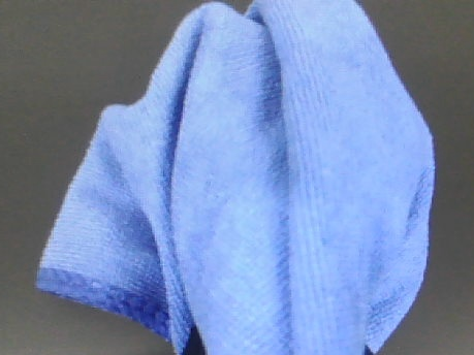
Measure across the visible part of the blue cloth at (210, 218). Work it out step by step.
Real span: about 9.3 cm
Edges: (79, 168), (415, 296)
Span in pixels = sqrt((415 - 79)^2 + (296 - 168)^2) = 360 px
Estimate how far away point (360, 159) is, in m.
0.11
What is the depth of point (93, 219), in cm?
12.6
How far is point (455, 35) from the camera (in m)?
0.17
